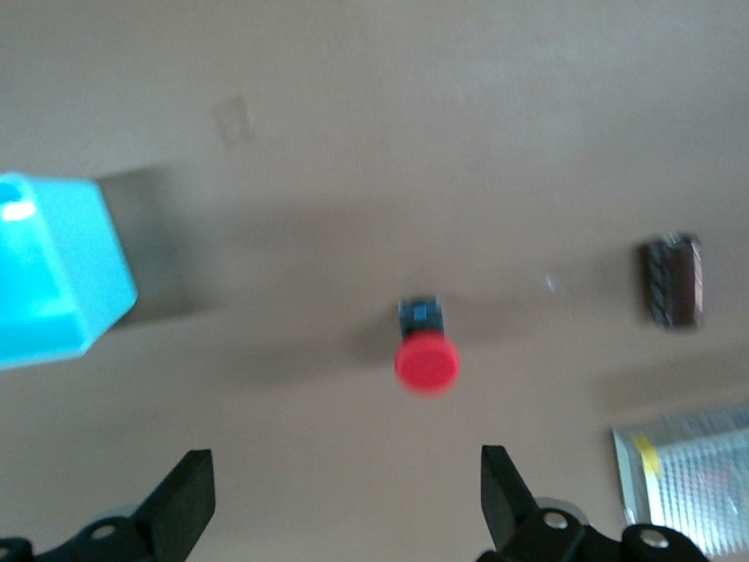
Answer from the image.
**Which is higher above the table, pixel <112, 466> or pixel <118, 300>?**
pixel <118, 300>

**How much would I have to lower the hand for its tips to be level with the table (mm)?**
178

